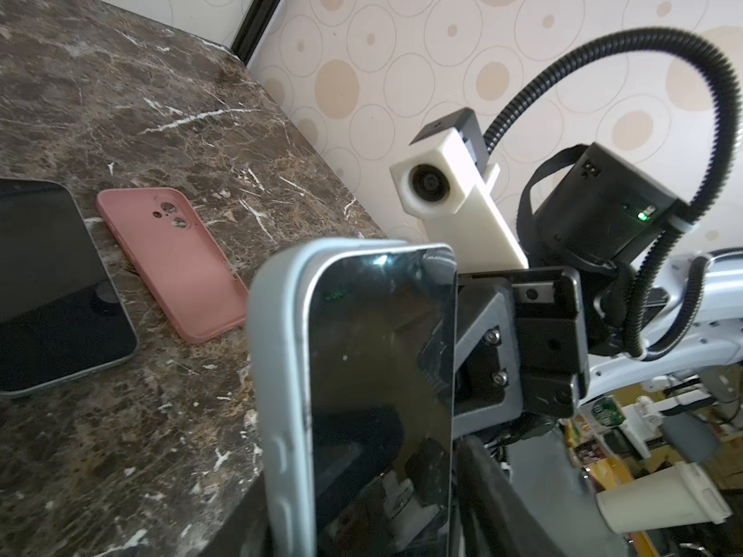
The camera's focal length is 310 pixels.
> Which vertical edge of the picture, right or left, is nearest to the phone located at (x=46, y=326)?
left
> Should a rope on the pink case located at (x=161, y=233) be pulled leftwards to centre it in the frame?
no
